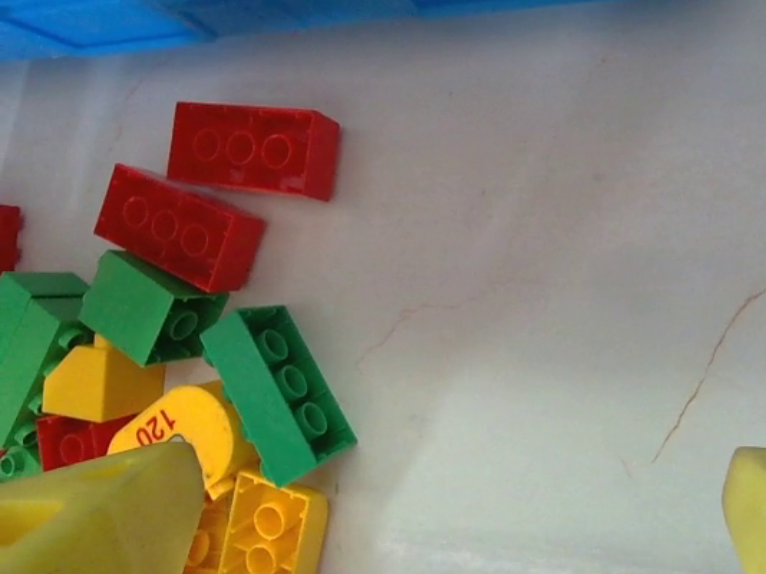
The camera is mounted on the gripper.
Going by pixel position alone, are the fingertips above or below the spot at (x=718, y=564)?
In the photo, the fingertips are above the spot at (x=718, y=564).
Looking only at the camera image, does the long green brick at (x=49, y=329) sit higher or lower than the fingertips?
In the camera image, the long green brick at (x=49, y=329) appears higher than the fingertips.
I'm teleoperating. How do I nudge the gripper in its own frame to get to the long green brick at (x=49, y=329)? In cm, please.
You'd move 16.9 cm left, 5.2 cm down and 12.3 cm forward.
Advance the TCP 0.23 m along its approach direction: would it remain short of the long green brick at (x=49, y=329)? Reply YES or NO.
NO
